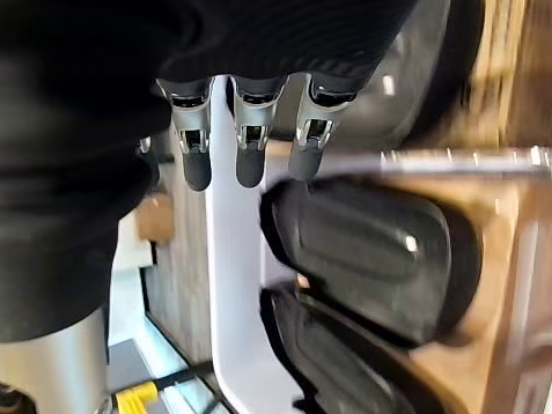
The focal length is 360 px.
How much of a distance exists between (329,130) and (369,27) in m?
0.072

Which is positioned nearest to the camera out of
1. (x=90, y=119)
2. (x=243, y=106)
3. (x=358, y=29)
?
(x=90, y=119)

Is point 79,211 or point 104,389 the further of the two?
point 104,389

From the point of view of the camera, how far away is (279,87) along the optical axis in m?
0.134

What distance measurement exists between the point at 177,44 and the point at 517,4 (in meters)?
0.269

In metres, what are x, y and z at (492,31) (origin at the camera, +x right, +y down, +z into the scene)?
(0.139, -0.113, 0.264)

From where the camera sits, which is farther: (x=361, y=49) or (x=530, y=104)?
(x=530, y=104)

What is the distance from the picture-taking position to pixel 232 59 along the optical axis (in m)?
0.079

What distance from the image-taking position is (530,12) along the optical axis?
0.824ft

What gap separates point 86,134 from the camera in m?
0.053

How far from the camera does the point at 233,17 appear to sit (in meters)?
0.066

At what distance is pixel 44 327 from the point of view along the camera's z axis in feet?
0.208

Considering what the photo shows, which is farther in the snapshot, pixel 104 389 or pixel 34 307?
pixel 104 389

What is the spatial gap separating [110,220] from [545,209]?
304mm

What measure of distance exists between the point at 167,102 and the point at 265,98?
75 millimetres

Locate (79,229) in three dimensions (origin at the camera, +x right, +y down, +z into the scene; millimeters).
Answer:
(-33, 4, 59)

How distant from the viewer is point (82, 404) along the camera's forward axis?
0.075m

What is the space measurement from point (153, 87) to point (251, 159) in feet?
0.356

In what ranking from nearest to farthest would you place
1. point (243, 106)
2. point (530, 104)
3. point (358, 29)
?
point (358, 29) < point (243, 106) < point (530, 104)

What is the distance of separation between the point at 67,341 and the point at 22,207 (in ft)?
0.103

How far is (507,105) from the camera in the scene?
10.31 inches

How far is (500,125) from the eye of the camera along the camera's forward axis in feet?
0.876

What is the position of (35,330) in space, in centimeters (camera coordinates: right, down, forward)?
(-4.5, 2.3, 6.3)
